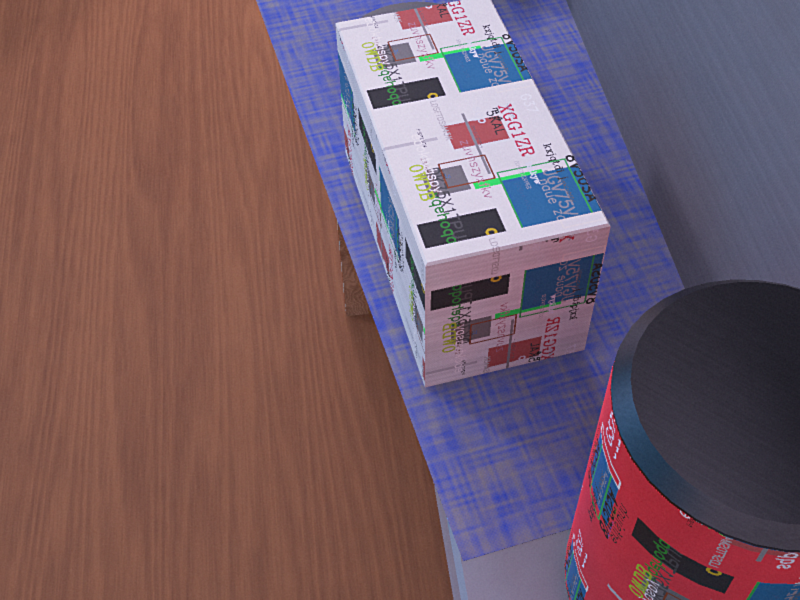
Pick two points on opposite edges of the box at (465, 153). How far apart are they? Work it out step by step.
True size ≈ 14.0 cm
Edge pixels: (417, 8), (535, 360)
Size in the image = √((535 - 417)² + (360 - 8)²) = 371 px
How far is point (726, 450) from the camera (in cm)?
23.2
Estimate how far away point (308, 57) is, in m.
0.488
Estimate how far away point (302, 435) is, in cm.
120.3
